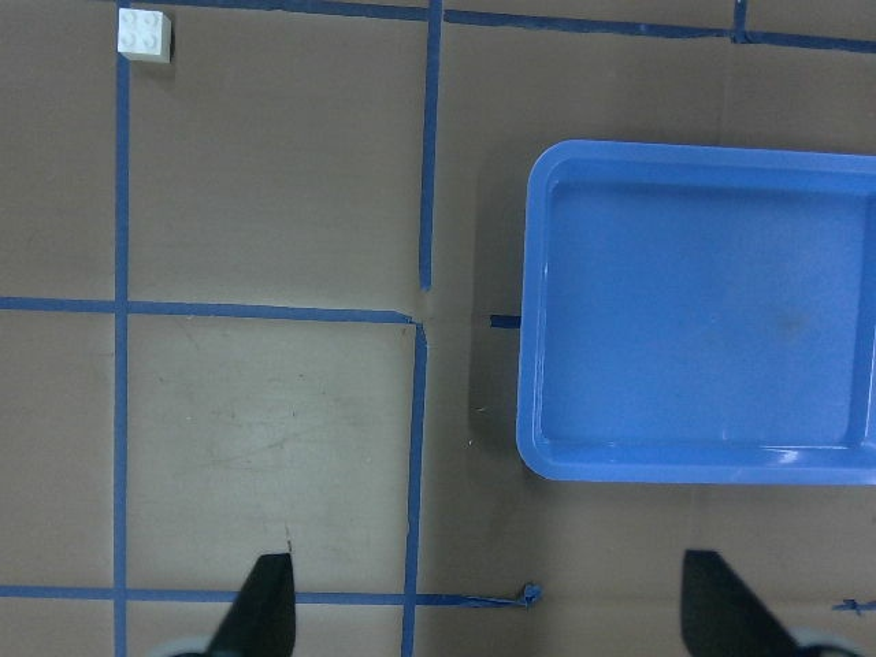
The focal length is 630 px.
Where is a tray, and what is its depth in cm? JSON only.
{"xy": [698, 322], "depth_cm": 52.8}
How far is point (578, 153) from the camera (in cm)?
48.3
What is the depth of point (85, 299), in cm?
50.4
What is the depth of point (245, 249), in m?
0.507
